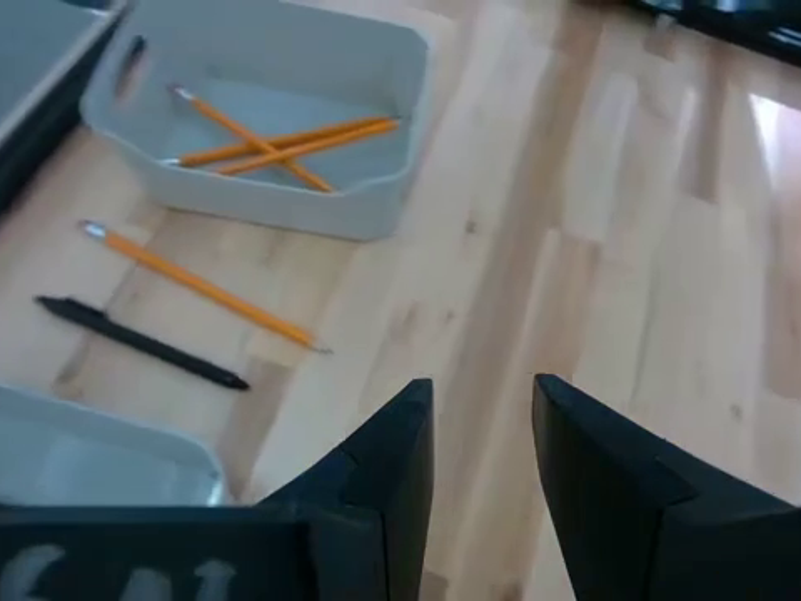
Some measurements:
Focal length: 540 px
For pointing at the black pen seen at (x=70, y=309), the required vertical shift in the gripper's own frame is down.
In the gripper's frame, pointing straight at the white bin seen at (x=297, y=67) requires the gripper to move up.
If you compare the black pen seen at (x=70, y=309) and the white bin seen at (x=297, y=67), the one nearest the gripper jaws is the black pen.
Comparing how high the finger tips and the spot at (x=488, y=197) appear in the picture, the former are lower.
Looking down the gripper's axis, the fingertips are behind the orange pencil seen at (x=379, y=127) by 34.6 cm.
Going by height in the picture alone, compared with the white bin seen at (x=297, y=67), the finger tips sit lower.
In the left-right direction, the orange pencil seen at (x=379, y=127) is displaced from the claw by 5.2 cm left.
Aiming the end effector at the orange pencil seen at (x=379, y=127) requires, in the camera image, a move up.
